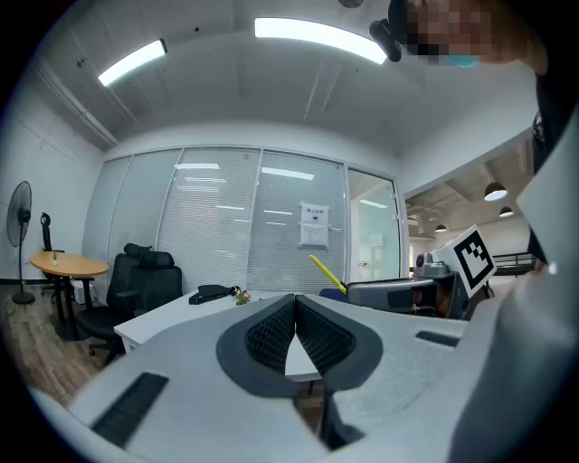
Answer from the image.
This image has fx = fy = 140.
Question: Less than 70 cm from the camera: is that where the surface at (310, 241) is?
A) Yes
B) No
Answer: B)

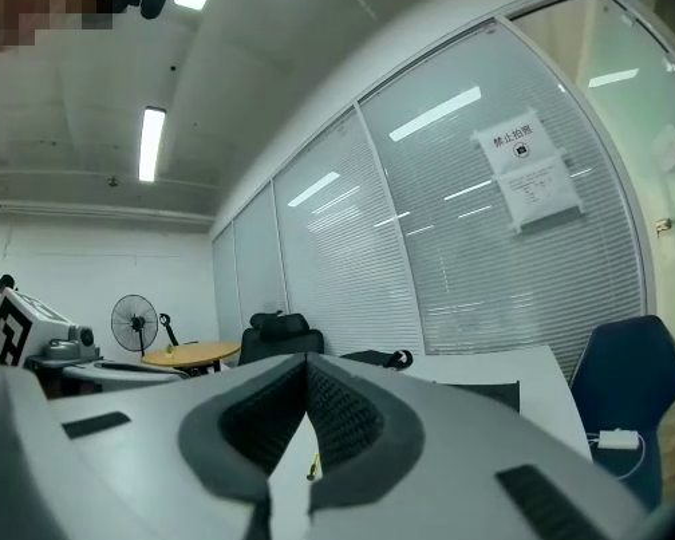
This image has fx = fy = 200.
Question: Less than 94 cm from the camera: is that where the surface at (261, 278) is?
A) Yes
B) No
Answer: B)

